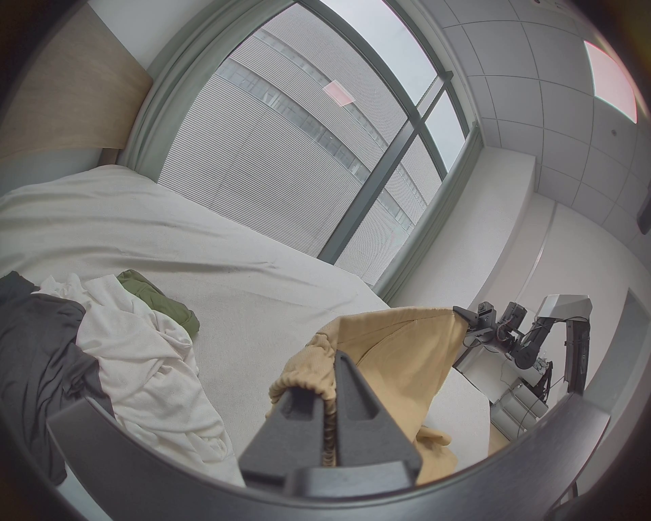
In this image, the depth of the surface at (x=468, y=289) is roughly 1501 mm.
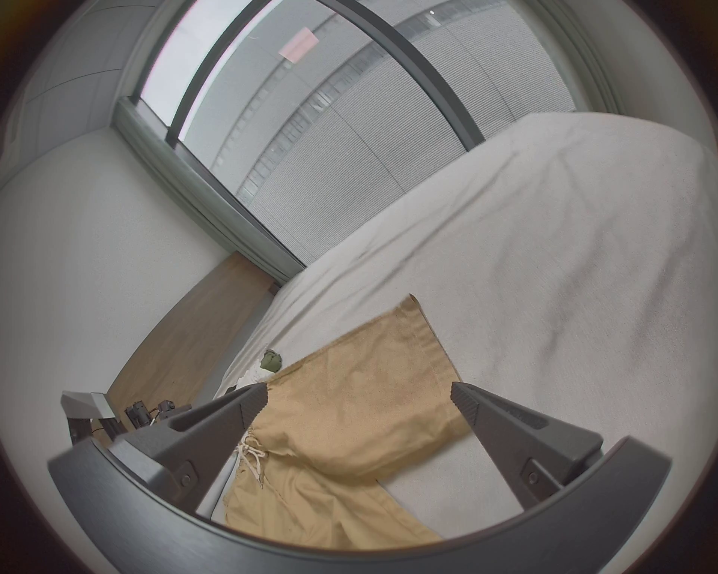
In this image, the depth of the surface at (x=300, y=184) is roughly 1111 mm.
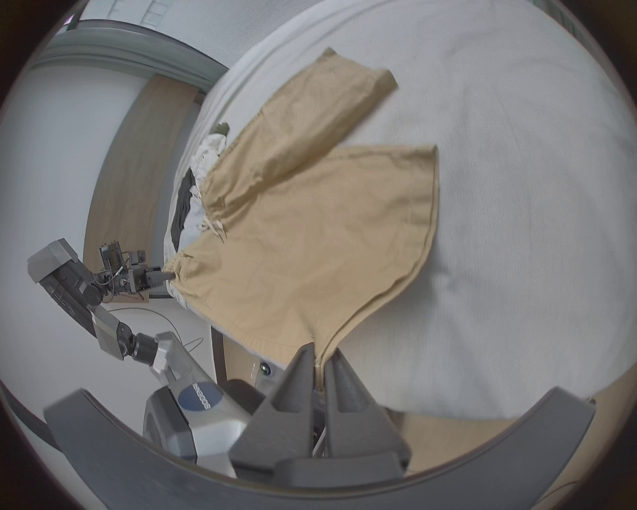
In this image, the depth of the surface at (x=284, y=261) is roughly 228 mm.
